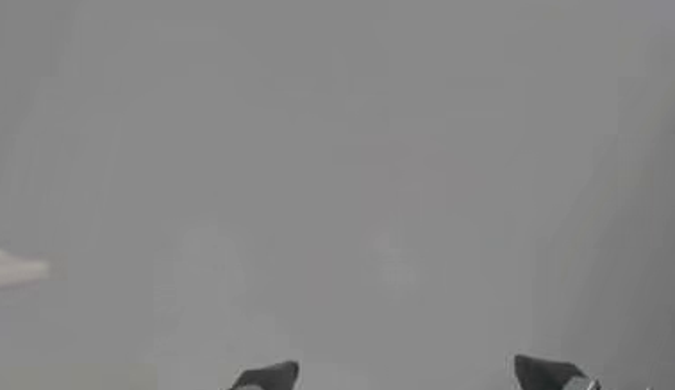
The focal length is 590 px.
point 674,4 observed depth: 59.6 cm
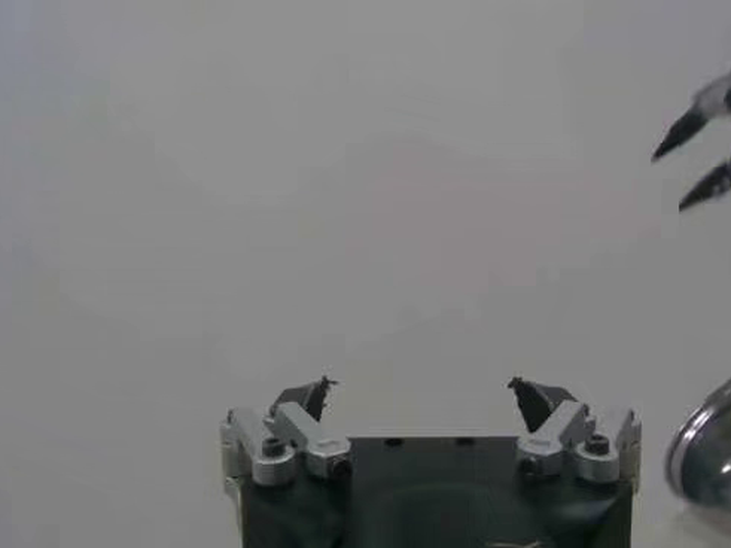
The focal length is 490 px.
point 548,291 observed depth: 63.5 cm
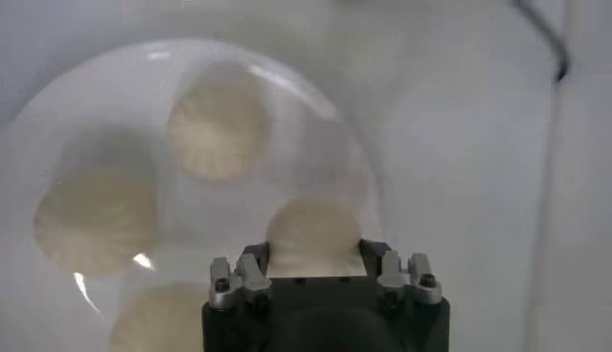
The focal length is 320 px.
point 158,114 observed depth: 26.6 cm
